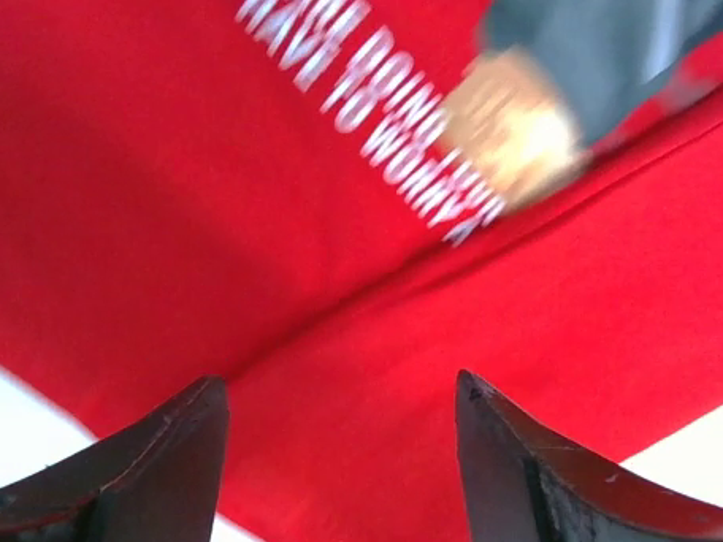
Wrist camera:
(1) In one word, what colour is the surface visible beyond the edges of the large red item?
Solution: White
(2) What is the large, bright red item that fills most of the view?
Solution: A piece of fabric
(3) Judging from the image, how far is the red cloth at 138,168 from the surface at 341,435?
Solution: 4.6 inches
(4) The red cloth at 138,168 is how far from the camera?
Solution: 7.0 inches
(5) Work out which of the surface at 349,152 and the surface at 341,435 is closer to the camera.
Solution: the surface at 349,152
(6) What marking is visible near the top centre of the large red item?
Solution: White capital lettering that includes the words "TO WORRY" runs diagonally across it.
